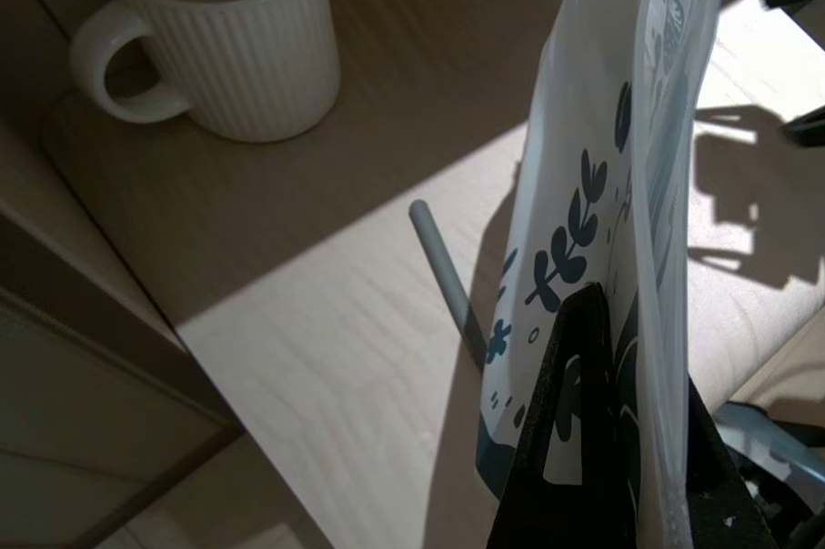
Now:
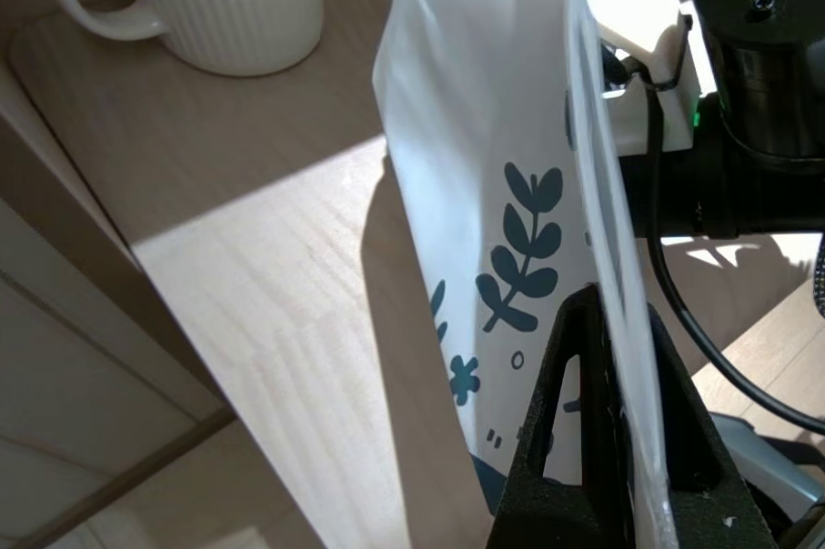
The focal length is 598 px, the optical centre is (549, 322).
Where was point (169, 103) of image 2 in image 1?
[197, 176]
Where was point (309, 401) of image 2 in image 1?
[356, 471]
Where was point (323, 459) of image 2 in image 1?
[373, 527]
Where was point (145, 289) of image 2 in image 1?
[191, 367]
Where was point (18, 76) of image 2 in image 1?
[53, 160]
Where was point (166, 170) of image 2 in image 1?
[201, 246]
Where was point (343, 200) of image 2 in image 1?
[372, 265]
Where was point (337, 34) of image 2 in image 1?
[354, 90]
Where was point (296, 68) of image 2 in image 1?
[316, 129]
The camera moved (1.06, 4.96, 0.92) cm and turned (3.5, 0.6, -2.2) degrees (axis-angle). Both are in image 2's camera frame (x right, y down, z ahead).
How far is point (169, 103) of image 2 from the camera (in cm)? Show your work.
Same point in image 1: (197, 176)
Lens distortion: small
Corrected for the turn = (197, 176) rotated by (-3.5, -0.6, 2.2) degrees = (199, 200)
Parallax in y = 200 − 103 = 97 px
Pixels from centre = 200 − 322 = -122 px
Depth = (focal length × move down − pixels from centre × move ahead) / parallax = (598 × 4.96 − (-122) × 0.92) / 97 = (2966.08 − (-112.24)) / 97 = 3078.32 / 97 = 31.7 cm
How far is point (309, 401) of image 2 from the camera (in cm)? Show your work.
Same point in image 1: (356, 471)
Lens distortion: small
Corrected for the turn = (356, 471) rotated by (-3.5, -0.6, 2.2) degrees = (339, 503)
Parallax in y = 503 − 401 = 102 px
Pixels from centre = 503 − 322 = 181 px
Depth = (focal length × move down − pixels from centre × move ahead) / parallax = (598 × 4.96 − 181 × 0.92) / 102 = (2966.08 − 166.52) / 102 = 2799.56 / 102 = 27.4 cm
